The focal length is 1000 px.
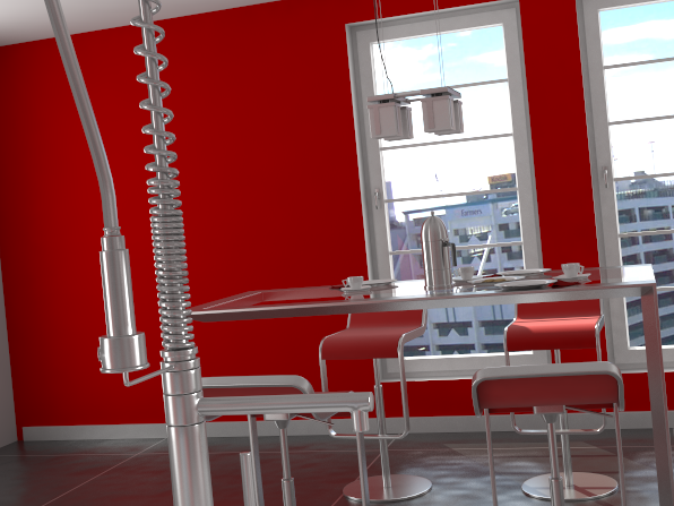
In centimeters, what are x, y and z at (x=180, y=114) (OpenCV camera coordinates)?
(-97, -85, 615)

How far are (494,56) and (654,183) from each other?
113cm

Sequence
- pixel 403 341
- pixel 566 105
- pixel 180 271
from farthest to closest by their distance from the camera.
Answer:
pixel 566 105 > pixel 403 341 > pixel 180 271

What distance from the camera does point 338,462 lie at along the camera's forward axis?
5.33m

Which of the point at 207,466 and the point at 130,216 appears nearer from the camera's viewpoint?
the point at 207,466

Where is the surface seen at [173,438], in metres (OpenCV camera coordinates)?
(-0.17, 0.19, 1.04)

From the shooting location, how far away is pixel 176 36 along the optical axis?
612cm

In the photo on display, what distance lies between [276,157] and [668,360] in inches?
98.4

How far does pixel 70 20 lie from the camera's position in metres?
5.93

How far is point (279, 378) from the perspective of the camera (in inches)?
115

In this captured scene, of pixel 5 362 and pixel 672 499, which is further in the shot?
pixel 5 362

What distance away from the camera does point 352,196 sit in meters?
5.88

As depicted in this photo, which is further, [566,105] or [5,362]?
[5,362]

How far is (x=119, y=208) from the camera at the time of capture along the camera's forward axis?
248 inches

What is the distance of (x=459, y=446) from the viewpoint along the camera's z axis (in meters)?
5.45

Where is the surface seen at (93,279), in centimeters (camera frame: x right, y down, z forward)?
(-156, 17, 640)

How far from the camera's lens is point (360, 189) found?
5.86 metres

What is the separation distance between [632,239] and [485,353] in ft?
3.43

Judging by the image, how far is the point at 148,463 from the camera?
5667mm

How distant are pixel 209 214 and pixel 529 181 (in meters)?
1.93

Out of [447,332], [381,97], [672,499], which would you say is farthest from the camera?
[447,332]

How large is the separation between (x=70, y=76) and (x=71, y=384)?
5892 mm

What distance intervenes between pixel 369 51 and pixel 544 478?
2.65 m
